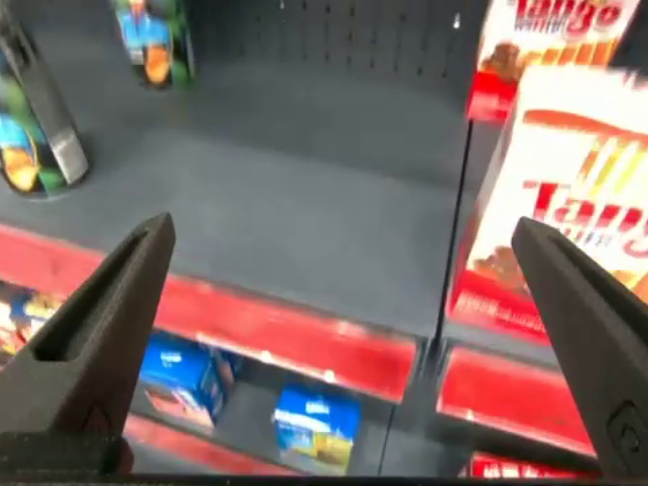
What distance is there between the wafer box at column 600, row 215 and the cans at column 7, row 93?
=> 0.346 m
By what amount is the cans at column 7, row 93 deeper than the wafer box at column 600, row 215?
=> 0.098 m
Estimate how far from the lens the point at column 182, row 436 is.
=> 0.620 m
